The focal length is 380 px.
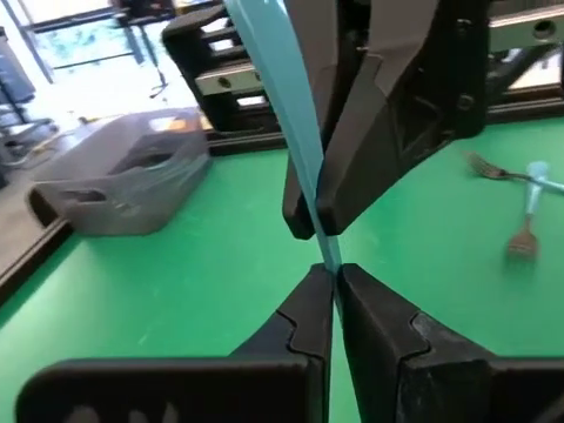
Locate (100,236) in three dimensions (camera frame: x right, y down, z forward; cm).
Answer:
(-21.5, 3.0, 46.1)

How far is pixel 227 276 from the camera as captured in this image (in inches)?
13.87

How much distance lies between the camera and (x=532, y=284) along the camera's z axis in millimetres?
267

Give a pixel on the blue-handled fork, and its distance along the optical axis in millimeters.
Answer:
[296,129], 85 millimeters

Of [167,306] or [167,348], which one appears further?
[167,306]

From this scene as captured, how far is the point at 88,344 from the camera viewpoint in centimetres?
32.3

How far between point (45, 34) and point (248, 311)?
4.870m

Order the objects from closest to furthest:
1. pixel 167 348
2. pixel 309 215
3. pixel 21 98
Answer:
pixel 309 215
pixel 167 348
pixel 21 98

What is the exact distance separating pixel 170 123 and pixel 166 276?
0.278 m

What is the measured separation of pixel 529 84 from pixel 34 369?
0.640 meters

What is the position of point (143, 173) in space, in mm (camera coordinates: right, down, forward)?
(-150, -41, 422)

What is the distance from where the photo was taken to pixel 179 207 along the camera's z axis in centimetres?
47.5

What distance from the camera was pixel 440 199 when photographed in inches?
14.73

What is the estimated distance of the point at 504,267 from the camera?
0.286 meters

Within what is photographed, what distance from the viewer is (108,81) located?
13.743 ft

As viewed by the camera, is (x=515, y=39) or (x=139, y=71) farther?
(x=139, y=71)

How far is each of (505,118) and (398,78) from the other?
45.4 centimetres

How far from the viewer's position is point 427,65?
0.119 metres
